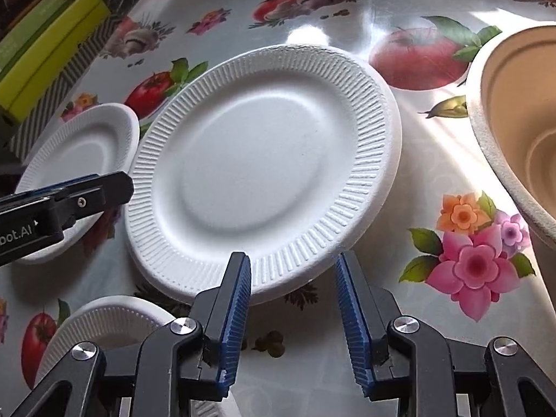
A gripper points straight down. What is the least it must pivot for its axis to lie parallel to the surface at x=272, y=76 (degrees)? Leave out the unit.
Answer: 66
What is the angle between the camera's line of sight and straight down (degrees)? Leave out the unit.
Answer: 36
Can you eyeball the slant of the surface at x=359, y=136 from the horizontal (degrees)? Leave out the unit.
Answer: 29
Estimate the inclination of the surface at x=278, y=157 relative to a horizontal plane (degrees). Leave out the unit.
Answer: 2
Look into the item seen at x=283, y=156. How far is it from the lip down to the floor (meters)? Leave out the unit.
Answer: 0.018
